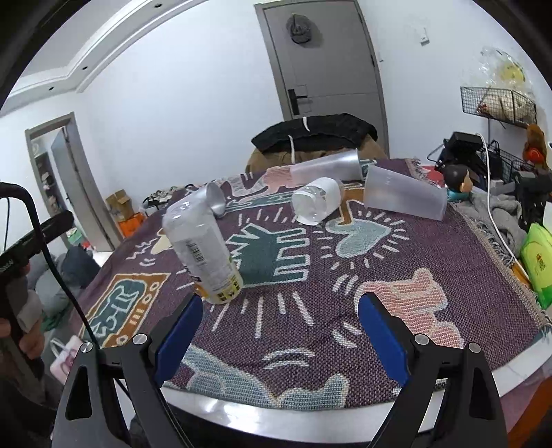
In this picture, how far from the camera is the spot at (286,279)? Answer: 27.8 centimetres
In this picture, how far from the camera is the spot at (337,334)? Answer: 19.5 centimetres
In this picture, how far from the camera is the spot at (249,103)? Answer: 152.5 centimetres
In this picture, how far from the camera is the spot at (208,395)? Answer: 15.9 centimetres
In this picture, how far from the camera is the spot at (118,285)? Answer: 34.2 centimetres
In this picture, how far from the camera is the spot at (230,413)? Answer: 14.3 centimetres
